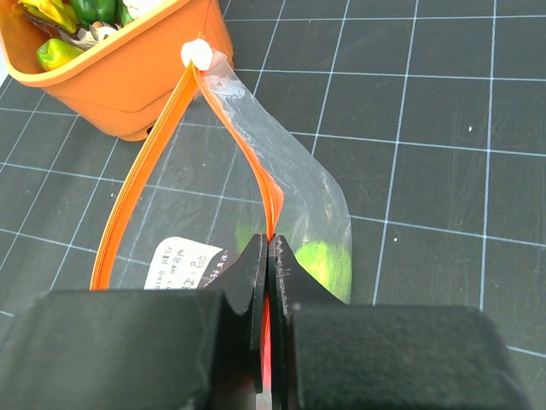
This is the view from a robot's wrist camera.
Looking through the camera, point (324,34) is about 0.52 m away.
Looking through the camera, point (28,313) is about 0.03 m away.
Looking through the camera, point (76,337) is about 0.03 m away.
